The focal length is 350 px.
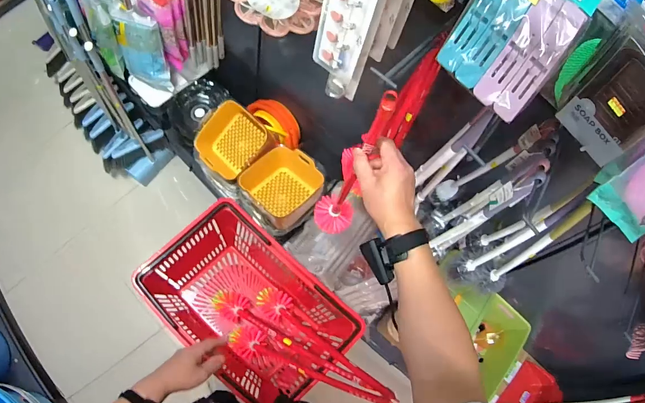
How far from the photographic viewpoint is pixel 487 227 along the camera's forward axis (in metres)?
0.871

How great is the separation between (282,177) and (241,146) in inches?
7.56

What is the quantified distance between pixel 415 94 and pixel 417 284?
1.381ft

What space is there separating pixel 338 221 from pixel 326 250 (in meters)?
0.415

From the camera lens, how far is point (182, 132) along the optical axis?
1.223m

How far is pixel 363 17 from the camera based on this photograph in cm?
44.9

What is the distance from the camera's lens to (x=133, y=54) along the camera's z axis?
3.649ft

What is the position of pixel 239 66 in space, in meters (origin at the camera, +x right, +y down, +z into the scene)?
(-0.331, -0.543, 1.292)

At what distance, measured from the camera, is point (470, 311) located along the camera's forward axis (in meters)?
1.062

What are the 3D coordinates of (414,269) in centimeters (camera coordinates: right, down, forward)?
(11.8, 8.8, 42.4)

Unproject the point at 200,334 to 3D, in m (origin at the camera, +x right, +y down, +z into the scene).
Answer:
(-0.290, 0.347, 0.792)

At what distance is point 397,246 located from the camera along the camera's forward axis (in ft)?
1.473

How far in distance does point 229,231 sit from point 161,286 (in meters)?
0.248

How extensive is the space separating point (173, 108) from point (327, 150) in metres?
0.642

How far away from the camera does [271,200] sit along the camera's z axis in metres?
1.219

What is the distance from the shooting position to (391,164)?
471 millimetres

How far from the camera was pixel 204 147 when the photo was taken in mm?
1172

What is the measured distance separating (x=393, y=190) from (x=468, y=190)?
1.768ft
